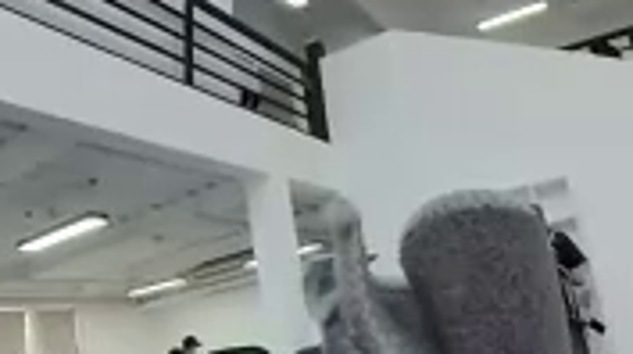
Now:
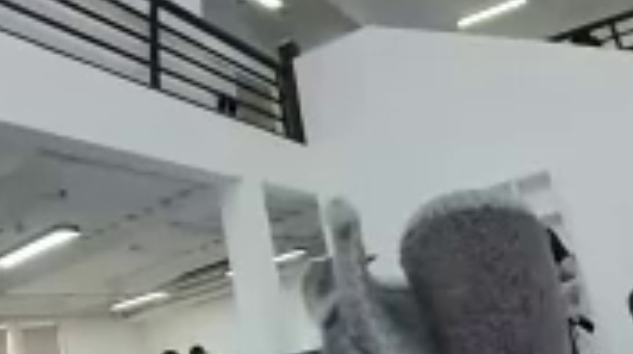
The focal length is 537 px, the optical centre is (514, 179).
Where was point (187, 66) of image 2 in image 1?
[219, 63]
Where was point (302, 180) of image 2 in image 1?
[325, 177]
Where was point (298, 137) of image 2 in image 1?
[322, 135]
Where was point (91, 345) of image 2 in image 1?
[106, 329]
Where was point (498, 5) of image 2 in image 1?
[519, 10]
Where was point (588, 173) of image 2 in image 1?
[603, 181]
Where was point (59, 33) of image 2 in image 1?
[99, 29]
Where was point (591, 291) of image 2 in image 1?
[603, 295]
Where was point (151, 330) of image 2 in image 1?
[167, 317]
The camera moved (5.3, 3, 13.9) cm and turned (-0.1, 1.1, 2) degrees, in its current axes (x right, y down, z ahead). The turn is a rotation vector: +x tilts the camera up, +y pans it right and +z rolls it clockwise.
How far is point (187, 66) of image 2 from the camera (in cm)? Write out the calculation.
Same point in image 1: (219, 63)
Lens distortion: too large to triangulate
Estimated depth ≈ 371.5 cm
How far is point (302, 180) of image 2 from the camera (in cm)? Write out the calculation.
Same point in image 1: (325, 177)
Lens distortion: too large to triangulate
Estimated depth ≈ 430.8 cm
